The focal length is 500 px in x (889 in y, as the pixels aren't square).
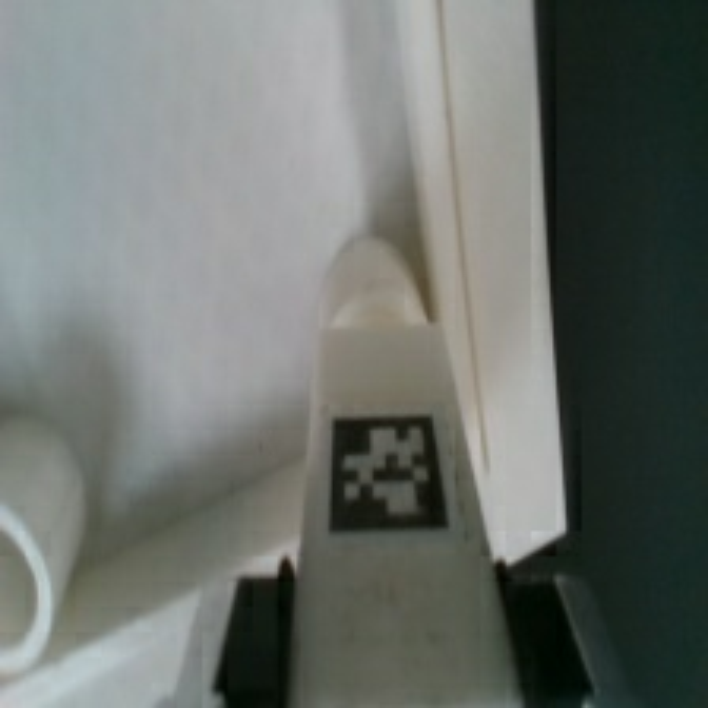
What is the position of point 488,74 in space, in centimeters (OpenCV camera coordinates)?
(3.1, -3.7, 12.2)

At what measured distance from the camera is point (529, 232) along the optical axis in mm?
131

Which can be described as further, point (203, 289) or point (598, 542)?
point (598, 542)

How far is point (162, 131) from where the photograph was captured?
0.145 metres

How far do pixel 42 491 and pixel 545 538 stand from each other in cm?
15.2

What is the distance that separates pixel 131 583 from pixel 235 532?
1.38 inches

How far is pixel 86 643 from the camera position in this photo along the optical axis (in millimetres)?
152

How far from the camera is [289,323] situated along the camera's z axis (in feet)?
0.526

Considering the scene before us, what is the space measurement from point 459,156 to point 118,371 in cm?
11.2

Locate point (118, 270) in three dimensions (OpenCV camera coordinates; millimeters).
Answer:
(-73, -13, 153)

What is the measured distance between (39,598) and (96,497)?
0.082 feet

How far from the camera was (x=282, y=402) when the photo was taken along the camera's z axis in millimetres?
166

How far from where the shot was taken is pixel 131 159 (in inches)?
5.74

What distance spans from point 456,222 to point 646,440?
0.099 meters

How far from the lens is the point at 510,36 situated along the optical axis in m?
0.119

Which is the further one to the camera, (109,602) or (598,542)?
(598,542)

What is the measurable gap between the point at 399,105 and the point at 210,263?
64mm

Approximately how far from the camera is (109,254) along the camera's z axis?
151 mm

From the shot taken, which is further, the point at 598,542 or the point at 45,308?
the point at 598,542

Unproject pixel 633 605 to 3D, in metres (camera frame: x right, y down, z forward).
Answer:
(0.107, 0.056, 0.195)

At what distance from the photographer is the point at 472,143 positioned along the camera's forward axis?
125 mm
